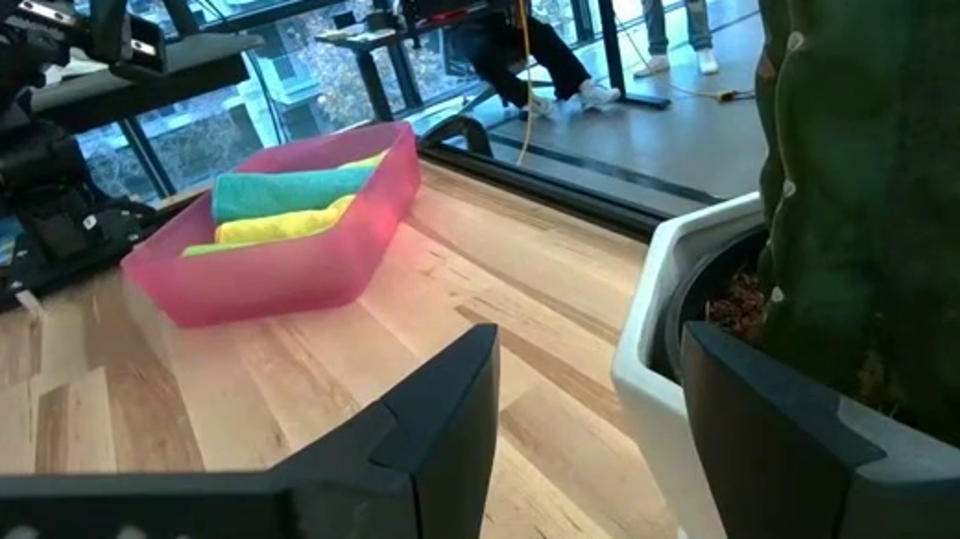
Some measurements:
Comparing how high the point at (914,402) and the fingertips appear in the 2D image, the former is lower.
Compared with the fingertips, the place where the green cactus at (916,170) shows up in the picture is higher.
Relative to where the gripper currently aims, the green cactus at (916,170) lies 62mm to the right and 30mm up.
